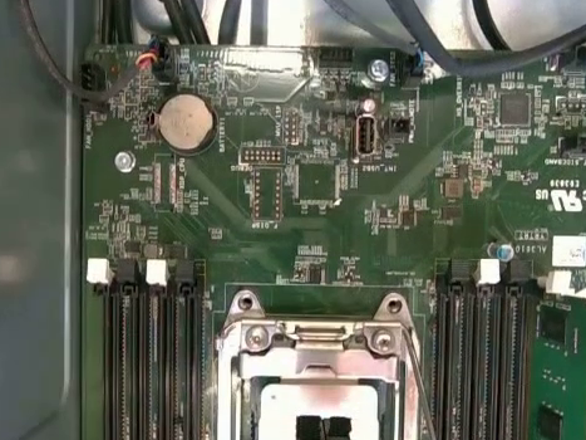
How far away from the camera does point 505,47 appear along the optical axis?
0.19 metres

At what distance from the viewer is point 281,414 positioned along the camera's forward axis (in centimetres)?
17.7

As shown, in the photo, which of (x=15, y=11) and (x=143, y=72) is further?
(x=143, y=72)

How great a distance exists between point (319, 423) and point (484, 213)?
0.10 meters

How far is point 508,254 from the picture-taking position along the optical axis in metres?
0.18

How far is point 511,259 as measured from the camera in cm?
16.9

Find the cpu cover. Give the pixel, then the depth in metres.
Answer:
[234,390], 0.183 metres

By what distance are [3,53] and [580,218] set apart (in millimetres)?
201

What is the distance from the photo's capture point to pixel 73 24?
183mm

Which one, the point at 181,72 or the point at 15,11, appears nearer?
the point at 15,11

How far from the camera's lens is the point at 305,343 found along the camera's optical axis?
0.589 ft

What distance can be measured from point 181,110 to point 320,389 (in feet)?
0.37

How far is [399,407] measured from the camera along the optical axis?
0.18 metres

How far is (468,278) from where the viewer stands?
0.17 meters

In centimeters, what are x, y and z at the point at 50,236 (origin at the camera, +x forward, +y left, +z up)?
(17.0, 8.3, -0.6)

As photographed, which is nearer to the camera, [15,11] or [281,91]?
[15,11]

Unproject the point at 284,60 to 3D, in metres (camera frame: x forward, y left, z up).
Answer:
(0.189, 0.003, 0.059)

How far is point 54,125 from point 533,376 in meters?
0.19
